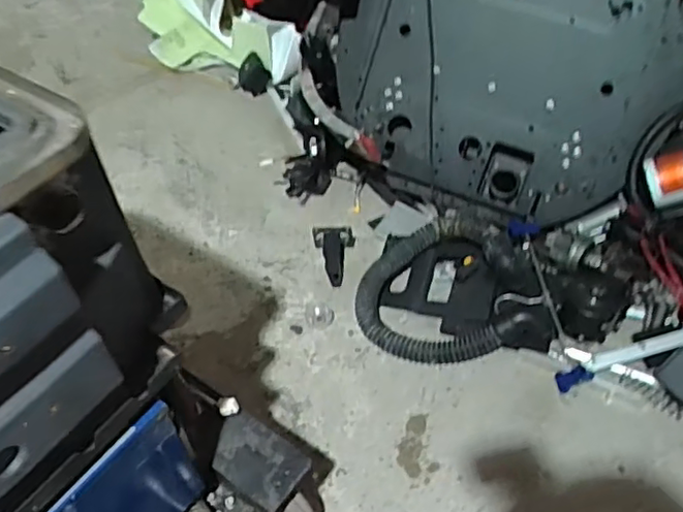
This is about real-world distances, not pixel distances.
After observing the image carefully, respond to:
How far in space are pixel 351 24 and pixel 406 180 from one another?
0.904 ft

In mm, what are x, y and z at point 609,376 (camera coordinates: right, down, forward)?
(373, 168, 931)

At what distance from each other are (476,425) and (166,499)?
43.1 cm

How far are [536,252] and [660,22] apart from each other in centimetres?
37.8

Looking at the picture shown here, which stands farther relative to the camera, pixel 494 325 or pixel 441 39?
pixel 441 39

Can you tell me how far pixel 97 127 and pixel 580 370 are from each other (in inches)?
41.43

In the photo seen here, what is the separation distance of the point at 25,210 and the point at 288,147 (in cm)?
88.4

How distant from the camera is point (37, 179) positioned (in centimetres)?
43.7

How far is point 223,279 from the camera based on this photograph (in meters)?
1.125

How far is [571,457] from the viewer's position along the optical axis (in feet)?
2.982

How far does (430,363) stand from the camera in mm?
989

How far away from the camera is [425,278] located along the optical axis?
1.065m

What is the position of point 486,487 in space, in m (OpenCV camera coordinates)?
(0.191, 0.307, 0.882)

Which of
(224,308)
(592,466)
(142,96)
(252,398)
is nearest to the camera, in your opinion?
(592,466)

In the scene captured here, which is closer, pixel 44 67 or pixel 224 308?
pixel 224 308

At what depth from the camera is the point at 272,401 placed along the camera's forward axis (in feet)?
3.230

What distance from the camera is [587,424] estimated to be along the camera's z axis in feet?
3.000

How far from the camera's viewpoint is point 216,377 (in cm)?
101.0

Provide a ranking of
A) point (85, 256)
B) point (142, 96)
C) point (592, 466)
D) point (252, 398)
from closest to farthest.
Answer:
point (85, 256) → point (592, 466) → point (252, 398) → point (142, 96)

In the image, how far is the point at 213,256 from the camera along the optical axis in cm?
116.3

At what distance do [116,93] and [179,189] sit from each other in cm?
36.1

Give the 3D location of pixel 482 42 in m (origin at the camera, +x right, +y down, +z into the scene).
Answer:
(0.222, -0.338, 1.051)
